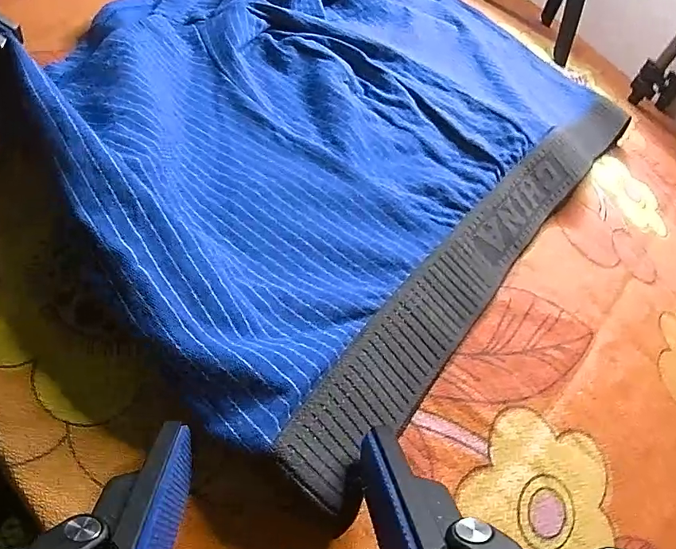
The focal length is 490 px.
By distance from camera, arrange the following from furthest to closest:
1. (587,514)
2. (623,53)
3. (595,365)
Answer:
1. (623,53)
2. (595,365)
3. (587,514)

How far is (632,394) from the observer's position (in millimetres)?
181

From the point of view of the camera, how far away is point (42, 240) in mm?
138

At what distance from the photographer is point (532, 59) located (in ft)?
1.12

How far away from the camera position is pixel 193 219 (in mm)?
151

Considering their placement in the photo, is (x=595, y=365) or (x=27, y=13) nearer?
(x=595, y=365)

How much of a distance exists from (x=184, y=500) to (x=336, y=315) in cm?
7.1

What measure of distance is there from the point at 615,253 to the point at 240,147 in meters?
0.20

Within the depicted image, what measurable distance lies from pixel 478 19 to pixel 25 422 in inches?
15.95

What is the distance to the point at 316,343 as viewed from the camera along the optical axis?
0.443 feet

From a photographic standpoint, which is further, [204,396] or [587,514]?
[587,514]

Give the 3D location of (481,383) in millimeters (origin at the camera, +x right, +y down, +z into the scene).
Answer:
(49, 35, 157)

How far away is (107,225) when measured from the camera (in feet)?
0.40

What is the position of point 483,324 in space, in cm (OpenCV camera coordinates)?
(5.3, 1.7, 17.2)

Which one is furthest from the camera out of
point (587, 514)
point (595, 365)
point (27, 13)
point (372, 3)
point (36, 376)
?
point (372, 3)

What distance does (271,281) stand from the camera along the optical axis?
0.484 ft

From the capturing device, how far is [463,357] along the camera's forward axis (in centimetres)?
16.1

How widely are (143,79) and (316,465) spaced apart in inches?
6.29

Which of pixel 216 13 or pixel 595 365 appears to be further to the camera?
pixel 216 13

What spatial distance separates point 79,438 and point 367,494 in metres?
0.07

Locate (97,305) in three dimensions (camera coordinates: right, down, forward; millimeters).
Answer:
(-71, 8, 132)

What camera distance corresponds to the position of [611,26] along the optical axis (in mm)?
458

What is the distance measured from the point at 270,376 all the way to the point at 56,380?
0.06 metres
